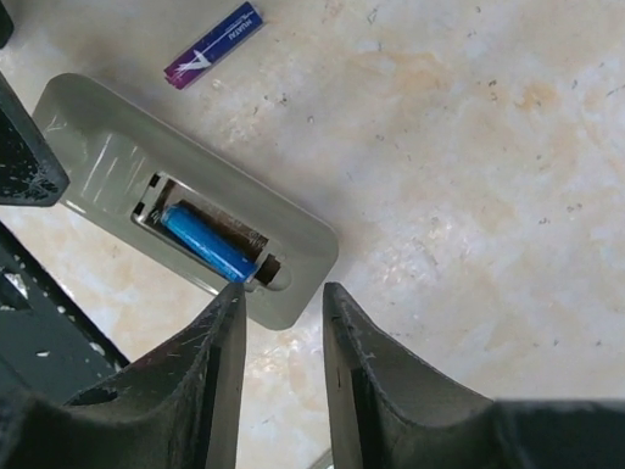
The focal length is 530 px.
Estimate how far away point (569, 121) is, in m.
0.208
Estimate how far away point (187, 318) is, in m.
0.236
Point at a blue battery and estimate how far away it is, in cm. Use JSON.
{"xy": [182, 223], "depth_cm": 20.5}
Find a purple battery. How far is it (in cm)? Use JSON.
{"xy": [243, 22], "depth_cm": 19.9}
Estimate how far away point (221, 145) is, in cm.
21.8
